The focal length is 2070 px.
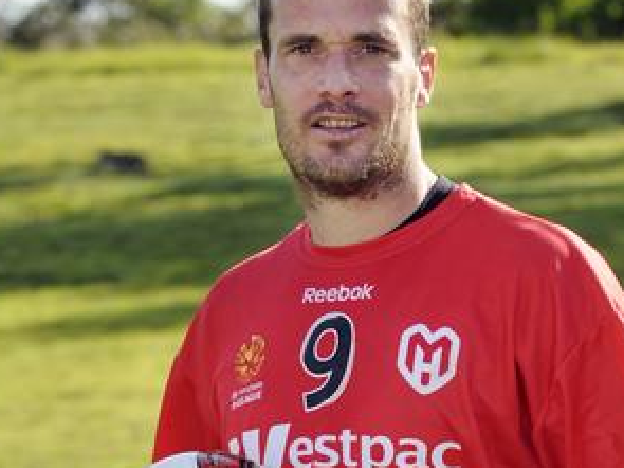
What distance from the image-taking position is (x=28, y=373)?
20.4 meters

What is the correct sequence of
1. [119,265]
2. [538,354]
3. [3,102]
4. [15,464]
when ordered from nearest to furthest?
[538,354]
[15,464]
[119,265]
[3,102]

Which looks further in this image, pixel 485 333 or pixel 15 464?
pixel 15 464

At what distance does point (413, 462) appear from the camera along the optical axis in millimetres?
3916

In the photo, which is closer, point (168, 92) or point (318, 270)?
point (318, 270)

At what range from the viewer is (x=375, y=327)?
13.3ft

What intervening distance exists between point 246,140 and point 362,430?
34382 millimetres

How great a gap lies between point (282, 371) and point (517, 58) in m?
43.7

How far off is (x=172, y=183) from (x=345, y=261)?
29226mm

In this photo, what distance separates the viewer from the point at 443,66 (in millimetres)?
47471

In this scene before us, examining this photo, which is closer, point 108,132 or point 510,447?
point 510,447

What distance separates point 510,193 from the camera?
97.9ft

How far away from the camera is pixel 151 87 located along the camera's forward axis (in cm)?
4542

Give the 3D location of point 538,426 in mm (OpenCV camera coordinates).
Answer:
(425, 361, 3859)

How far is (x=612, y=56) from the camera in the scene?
4655 centimetres

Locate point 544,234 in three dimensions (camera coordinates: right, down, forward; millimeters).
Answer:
(446, 0, 3954)

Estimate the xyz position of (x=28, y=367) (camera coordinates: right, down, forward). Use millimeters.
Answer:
(-2816, 1328, 20714)

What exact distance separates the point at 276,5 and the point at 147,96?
133ft

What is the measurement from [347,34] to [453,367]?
688mm

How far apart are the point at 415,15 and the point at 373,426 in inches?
32.6

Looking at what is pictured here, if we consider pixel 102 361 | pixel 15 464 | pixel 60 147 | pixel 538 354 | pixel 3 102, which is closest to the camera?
pixel 538 354

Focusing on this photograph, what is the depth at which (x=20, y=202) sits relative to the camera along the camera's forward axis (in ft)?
106

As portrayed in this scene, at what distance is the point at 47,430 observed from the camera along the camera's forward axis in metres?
17.8
